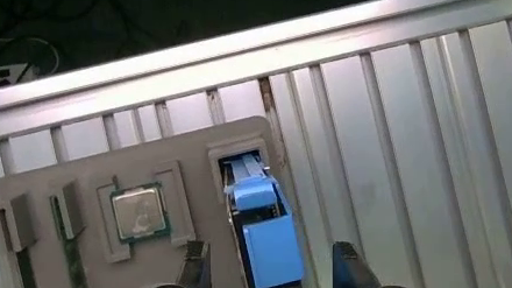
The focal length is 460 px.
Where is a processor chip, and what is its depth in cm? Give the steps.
Location: (137, 206)
Endpoints: (133, 188), (145, 237)
Apparent size = sqrt((145 - 133)^2 + (237 - 188)^2) = 50 px
Physical size ≈ 3.5 cm
Distance from the camera = focal length * physical size / apparent size = 460 * 3.5 / 50 = 32.2 cm
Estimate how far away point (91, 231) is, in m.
0.331
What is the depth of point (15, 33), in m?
1.164
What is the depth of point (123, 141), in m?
0.341
